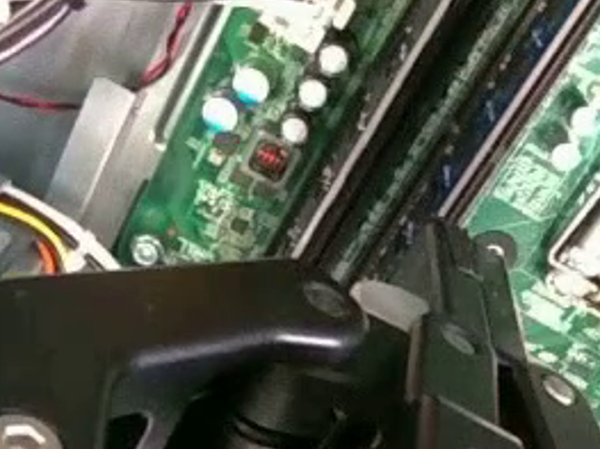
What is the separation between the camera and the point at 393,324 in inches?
4.96

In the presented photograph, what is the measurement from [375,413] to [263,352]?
0.058ft

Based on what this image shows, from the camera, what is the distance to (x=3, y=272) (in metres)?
0.204

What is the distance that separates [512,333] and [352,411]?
37 millimetres

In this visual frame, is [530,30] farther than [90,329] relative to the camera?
Yes

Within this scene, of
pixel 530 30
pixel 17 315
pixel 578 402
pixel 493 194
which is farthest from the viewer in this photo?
pixel 493 194

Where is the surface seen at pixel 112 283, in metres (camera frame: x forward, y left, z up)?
(0.101, 0.020, -0.007)

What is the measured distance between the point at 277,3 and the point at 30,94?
0.291 ft

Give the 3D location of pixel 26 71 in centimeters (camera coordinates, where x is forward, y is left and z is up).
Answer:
(23.1, 6.6, 3.6)

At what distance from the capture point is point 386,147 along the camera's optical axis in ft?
0.677

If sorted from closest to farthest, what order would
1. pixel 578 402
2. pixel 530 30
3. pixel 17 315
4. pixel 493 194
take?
pixel 17 315 → pixel 578 402 → pixel 530 30 → pixel 493 194

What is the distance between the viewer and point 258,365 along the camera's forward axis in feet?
0.353

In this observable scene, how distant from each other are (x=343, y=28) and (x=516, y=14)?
0.037m

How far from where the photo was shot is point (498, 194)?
21.4 centimetres

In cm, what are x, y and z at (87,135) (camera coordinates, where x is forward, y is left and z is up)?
(22.6, 5.0, 2.1)

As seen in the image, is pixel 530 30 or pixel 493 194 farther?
pixel 493 194

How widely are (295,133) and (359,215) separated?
0.088ft

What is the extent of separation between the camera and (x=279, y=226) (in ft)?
0.724

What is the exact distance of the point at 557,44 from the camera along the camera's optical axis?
7.57 inches

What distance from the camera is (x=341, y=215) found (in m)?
0.214

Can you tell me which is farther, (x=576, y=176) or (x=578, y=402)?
(x=576, y=176)

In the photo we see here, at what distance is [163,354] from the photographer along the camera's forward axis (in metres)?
0.094

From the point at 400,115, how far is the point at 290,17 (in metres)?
0.039
